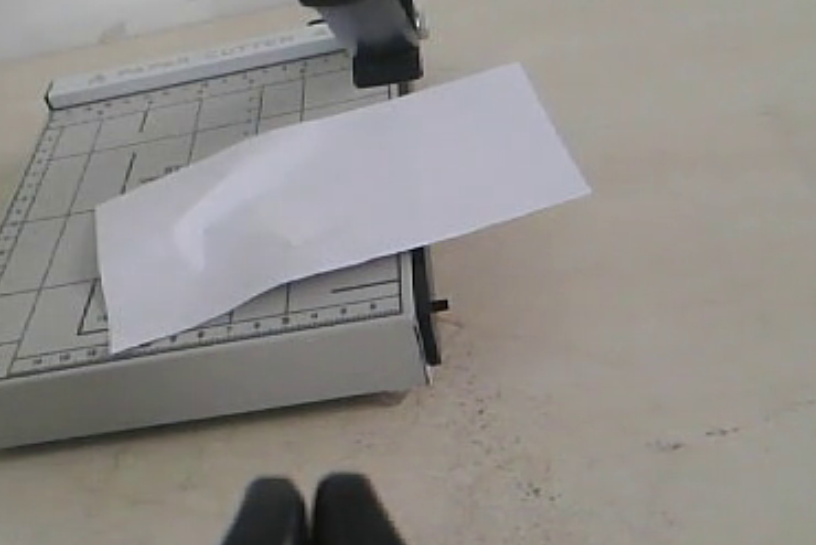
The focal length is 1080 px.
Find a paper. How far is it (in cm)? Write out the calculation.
Location: (226, 243)
Opposite edges: (102, 272), (549, 122)
Size in pixels = √((549 - 102)² + (272 - 122)²) = 471 px
Physical size ≈ 17.4 cm
Depth = focal length · physical size / size in pixels = 1080 · 17.4 / 471 = 39.9 cm
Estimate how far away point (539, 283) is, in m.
0.41
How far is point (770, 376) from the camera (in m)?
0.35
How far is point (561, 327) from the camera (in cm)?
38.7
